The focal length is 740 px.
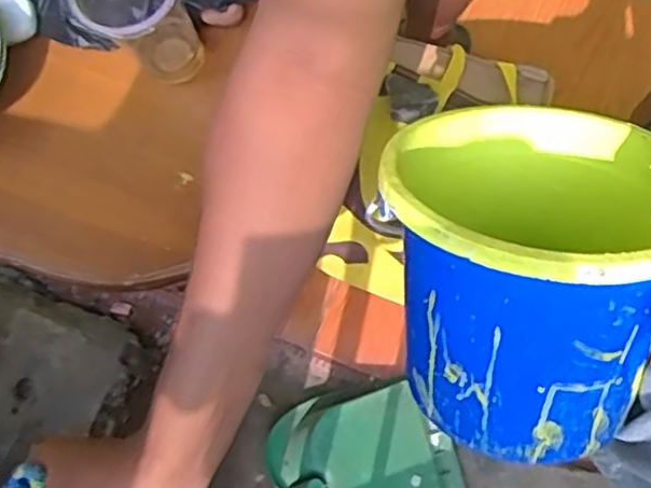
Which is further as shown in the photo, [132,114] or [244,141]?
[132,114]

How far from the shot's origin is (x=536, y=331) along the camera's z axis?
43.0 centimetres

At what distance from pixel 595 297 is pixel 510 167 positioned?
0.185m

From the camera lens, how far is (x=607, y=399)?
1.543 feet

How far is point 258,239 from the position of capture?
458 mm

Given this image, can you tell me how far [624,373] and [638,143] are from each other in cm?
17.1

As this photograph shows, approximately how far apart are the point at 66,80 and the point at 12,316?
477 millimetres

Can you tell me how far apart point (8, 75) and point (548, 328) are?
583 millimetres

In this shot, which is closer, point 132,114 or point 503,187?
point 503,187

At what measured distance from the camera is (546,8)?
1222 mm

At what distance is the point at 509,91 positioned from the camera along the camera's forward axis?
3.303ft

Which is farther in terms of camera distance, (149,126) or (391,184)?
(149,126)

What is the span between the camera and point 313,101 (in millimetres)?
430

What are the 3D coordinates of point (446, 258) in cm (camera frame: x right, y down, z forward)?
(7.3, 0.8, 43.7)

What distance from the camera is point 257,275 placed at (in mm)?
465

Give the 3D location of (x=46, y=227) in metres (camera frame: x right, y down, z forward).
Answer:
(-0.252, -0.016, 0.711)

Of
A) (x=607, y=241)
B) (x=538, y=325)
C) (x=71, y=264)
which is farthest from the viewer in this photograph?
(x=71, y=264)

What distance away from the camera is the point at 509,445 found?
0.493 metres

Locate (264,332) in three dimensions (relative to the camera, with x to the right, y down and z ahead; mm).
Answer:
(-37, 56, 481)

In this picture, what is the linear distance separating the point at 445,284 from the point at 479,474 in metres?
0.703

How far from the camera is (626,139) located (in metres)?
0.523

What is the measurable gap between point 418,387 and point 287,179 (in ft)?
0.628

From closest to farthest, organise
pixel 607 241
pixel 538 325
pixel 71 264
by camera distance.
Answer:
1. pixel 538 325
2. pixel 607 241
3. pixel 71 264
